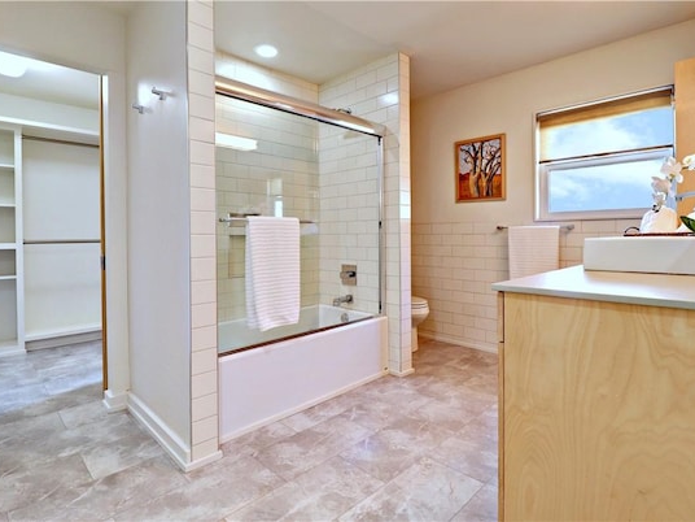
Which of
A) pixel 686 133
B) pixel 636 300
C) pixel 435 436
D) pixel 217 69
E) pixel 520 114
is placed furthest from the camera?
pixel 520 114

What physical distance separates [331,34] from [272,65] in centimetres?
67

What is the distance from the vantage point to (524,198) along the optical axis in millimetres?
3293

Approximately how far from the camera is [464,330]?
12.0 ft

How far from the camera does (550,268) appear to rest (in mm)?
3039

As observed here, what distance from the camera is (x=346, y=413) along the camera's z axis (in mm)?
2253

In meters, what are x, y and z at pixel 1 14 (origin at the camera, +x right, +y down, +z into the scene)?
(-1.73, -1.23, 1.88)

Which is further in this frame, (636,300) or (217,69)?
(217,69)

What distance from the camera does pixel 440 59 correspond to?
3012 millimetres

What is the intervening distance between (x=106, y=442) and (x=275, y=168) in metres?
2.08

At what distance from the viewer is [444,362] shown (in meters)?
3.17

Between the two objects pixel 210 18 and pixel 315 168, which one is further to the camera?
pixel 315 168

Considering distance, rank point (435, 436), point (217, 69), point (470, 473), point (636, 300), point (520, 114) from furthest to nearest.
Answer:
point (520, 114) > point (217, 69) > point (435, 436) > point (470, 473) > point (636, 300)

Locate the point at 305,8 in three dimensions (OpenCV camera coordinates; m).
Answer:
(-0.26, -1.52, 2.32)

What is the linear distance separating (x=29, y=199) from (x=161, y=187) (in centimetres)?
259

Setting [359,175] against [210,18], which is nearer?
[210,18]

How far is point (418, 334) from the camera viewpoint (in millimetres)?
4001

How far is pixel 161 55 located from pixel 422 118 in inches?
106

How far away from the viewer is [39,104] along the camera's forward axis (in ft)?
11.3

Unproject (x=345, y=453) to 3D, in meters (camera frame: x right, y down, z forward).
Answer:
(-0.01, 0.91, 1.83)

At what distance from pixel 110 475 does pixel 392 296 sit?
78.2 inches

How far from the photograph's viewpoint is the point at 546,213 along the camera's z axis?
3229 millimetres

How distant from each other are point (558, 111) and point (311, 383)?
279 cm
